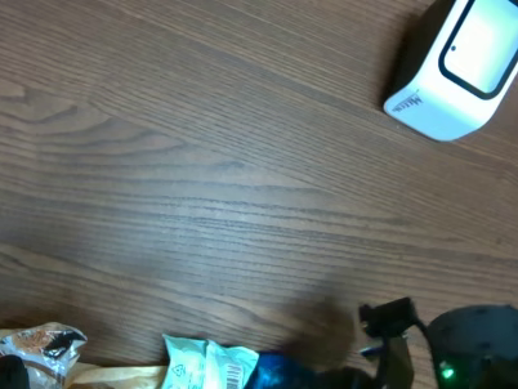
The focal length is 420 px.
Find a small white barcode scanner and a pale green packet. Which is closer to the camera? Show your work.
Small white barcode scanner: pixel (472, 37), depth: about 36.4 cm
Pale green packet: pixel (209, 369), depth: about 32.2 cm
Compare the depths: 32.2 < 36.4
Closer to the camera: pale green packet
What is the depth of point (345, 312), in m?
0.408
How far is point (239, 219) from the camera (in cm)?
37.8
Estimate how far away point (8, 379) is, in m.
0.080
